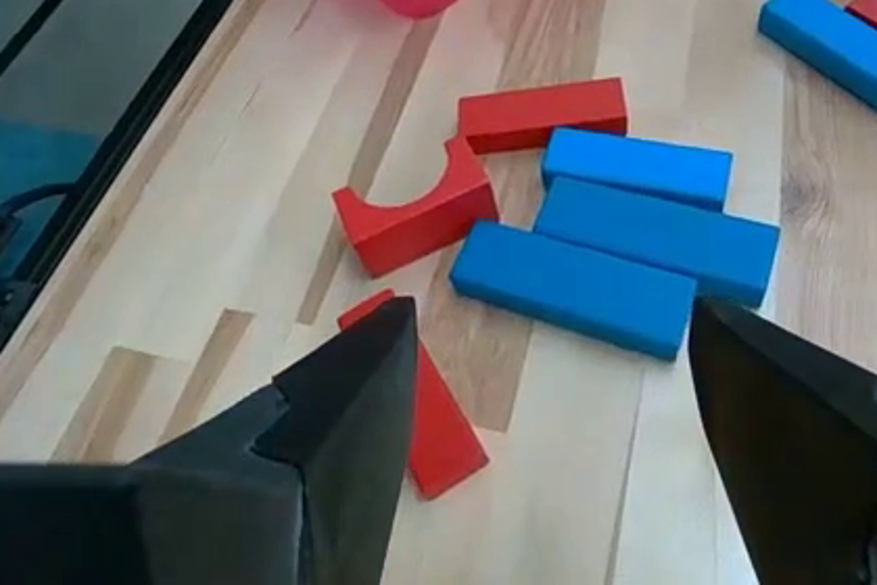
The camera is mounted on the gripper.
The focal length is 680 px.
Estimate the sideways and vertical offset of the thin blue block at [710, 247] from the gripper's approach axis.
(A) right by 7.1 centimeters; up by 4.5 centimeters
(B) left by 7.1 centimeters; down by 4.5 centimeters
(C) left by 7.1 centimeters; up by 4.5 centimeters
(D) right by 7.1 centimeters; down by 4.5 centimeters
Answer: D
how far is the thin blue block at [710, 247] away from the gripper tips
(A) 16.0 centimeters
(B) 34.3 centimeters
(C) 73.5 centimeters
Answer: A
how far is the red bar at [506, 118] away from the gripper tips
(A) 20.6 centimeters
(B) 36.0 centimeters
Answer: A
